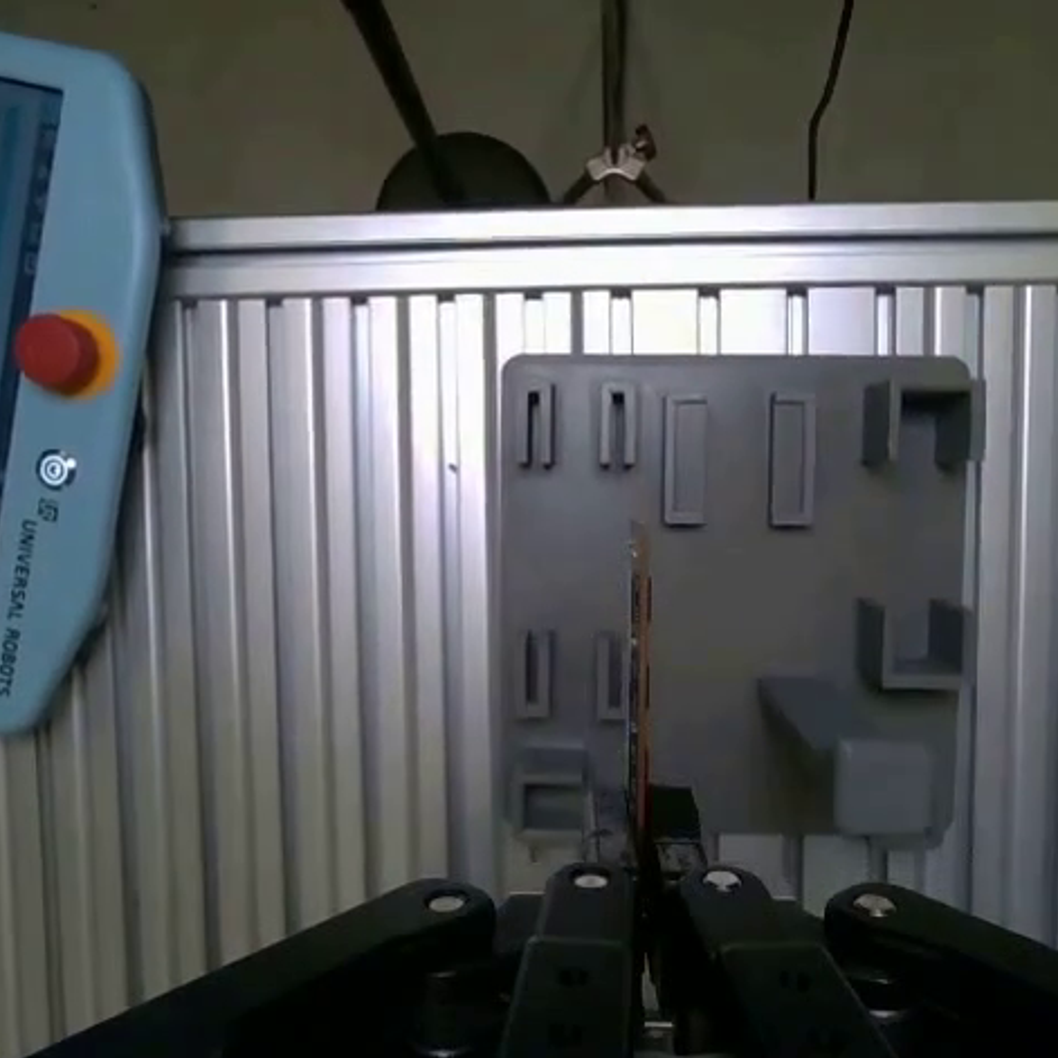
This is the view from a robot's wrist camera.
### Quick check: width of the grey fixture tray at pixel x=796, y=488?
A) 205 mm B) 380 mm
A

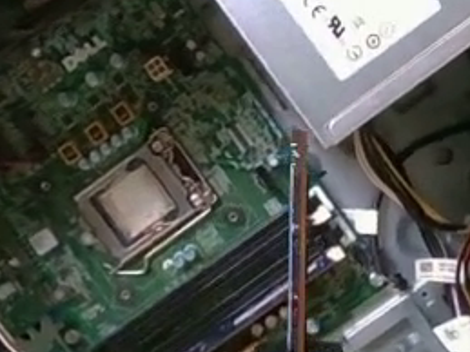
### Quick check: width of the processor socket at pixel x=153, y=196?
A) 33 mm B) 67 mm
B

